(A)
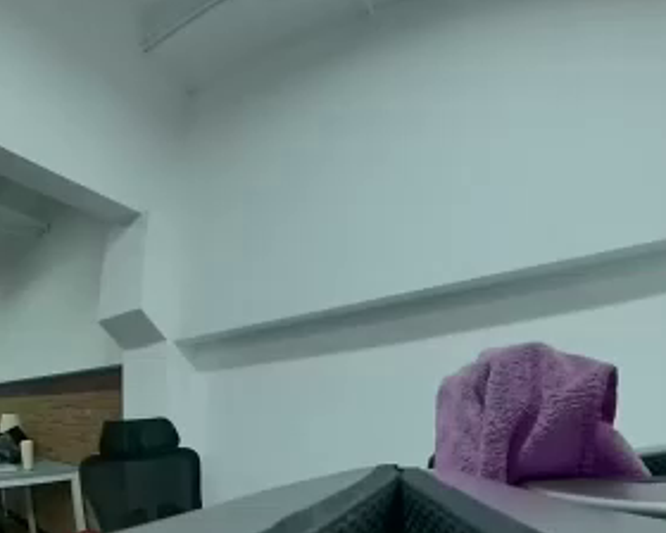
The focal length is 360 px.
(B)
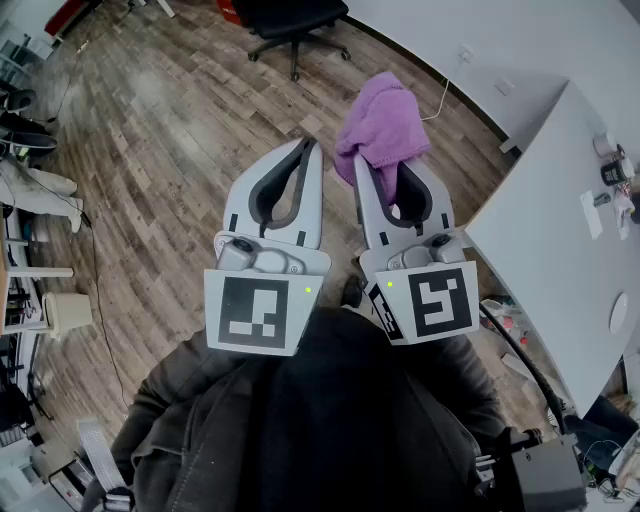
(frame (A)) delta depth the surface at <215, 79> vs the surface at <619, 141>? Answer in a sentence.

Behind the surface at <619, 141>, at a greater camera distance, sits the surface at <215, 79>, by 1.22 m.

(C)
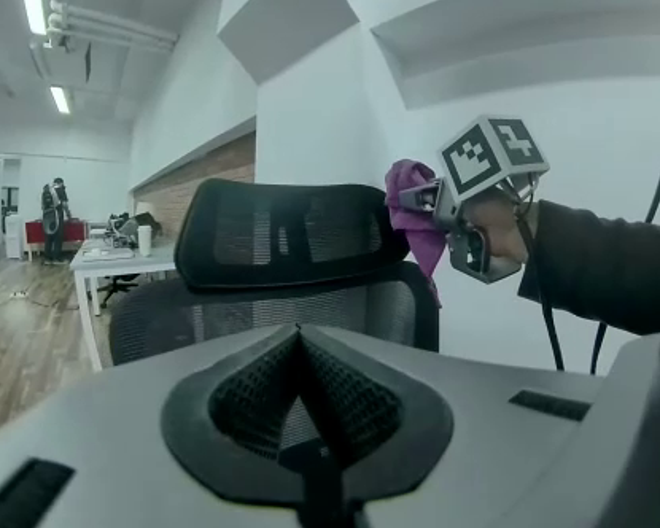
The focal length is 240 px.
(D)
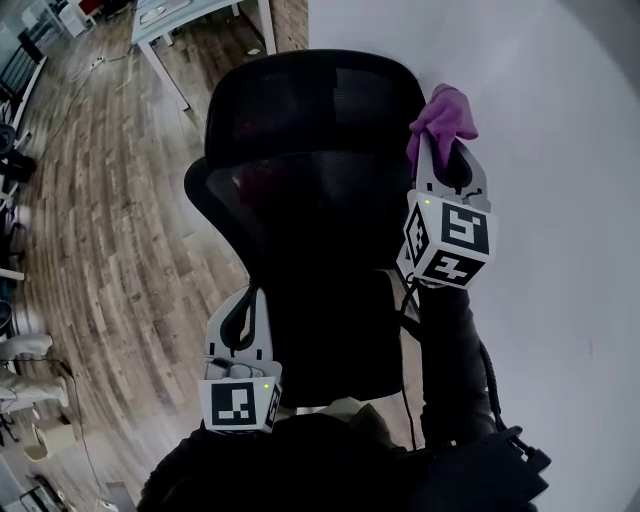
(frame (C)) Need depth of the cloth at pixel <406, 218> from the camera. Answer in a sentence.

The picture puts the cloth at pixel <406, 218> at a depth of 0.35 m.

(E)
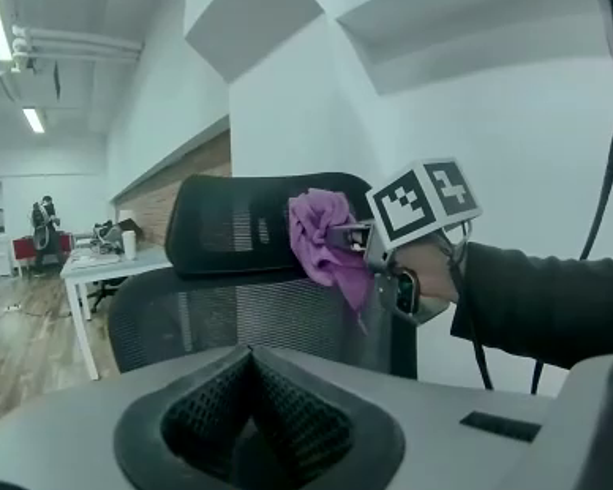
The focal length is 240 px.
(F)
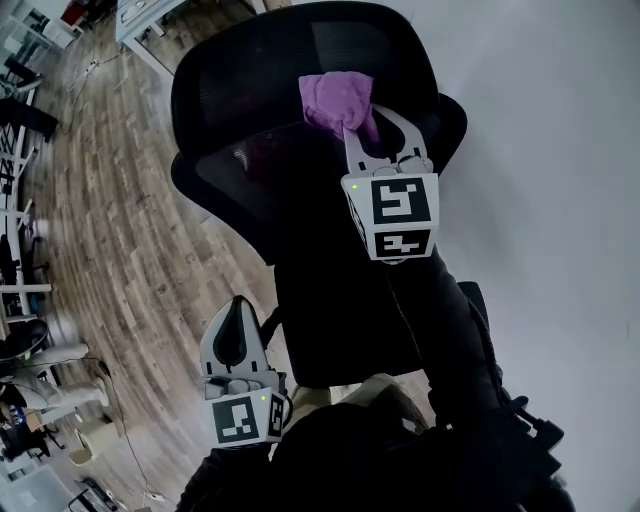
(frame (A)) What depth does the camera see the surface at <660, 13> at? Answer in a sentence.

From the lens, the surface at <660, 13> is about 1.06 m away.

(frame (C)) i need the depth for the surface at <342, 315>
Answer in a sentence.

The distance between the camera and the surface at <342, 315> comes out to 0.42 m.

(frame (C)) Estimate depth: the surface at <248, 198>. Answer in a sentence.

From the lens, the surface at <248, 198> is about 0.33 m away.

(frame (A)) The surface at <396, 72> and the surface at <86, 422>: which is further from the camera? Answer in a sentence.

Out of the surface at <396, 72> and the surface at <86, 422>, the one further from the camera is the surface at <86, 422>.

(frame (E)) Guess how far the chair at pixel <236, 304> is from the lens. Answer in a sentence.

The z-distance from the camera to the chair at pixel <236, 304> is 0.34 m.

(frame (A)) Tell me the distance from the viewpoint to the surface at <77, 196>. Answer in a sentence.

The surface at <77, 196> sits 1.65 m from the camera.

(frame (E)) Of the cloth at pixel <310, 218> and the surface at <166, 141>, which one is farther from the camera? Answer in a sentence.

Comparing the surface at <166, 141> with the cloth at pixel <310, 218>, the object at greater depth is the surface at <166, 141>.

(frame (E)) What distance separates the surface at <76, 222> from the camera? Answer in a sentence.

The camera depth at the surface at <76, 222> is 3.33 m.

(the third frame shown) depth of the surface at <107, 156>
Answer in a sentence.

The distance between the lens and the surface at <107, 156> is 3.13 m.

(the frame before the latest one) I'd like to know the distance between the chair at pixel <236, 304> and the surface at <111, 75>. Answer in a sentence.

The 3D distance between the chair at pixel <236, 304> and the surface at <111, 75> comes to 3.72 m.

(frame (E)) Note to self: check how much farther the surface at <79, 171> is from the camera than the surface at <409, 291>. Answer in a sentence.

Compared with the surface at <409, 291>, the surface at <79, 171> is farther from the lens by 2.97 m.

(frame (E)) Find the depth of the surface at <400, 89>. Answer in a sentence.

The distance from the camera to the surface at <400, 89> is 0.54 m.

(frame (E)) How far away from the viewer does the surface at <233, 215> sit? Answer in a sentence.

The surface at <233, 215> lies at roughly 0.35 m from the camera.

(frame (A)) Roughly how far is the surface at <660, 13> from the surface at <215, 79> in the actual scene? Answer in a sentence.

Measured in 3D, the distance from the surface at <660, 13> to the surface at <215, 79> is 2.52 m.

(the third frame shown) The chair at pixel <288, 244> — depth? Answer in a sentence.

The distance between the camera and the chair at pixel <288, 244> comes out to 0.36 m.

